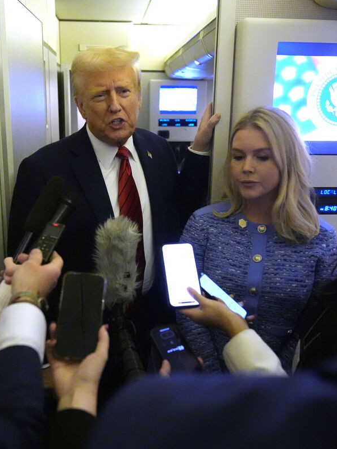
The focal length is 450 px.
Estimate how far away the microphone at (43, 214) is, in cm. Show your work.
Edges: (53, 177), (15, 261)
Actual span across the view ≈ 20.8 cm
Span in pixels = √((53 − 15)² + (261 − 177)²) = 92 px
Distance from the camera = focal length × actual span / span in pixels = 450 × 20.8 / 92 = 101.7 cm
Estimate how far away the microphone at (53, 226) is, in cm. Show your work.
Edges: (70, 199), (42, 264)
Actual span across the view ≈ 15.3 cm
Span in pixels = √((70 − 42)² + (264 − 199)²) = 71 px
Distance from the camera = focal length × actual span / span in pixels = 450 × 15.3 / 71 = 97.0 cm
